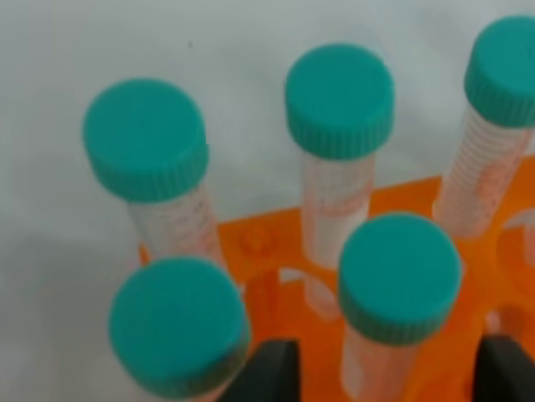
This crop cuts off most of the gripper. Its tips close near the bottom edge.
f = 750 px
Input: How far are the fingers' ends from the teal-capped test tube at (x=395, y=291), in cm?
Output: 1.9
